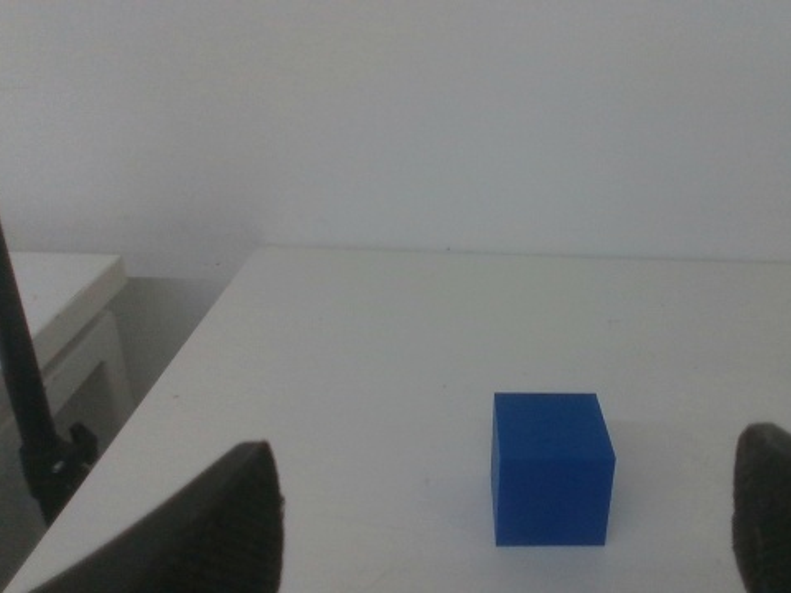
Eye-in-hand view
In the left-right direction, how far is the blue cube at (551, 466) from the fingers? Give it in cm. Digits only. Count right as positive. +2
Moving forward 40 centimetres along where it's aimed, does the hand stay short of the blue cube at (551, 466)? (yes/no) No.
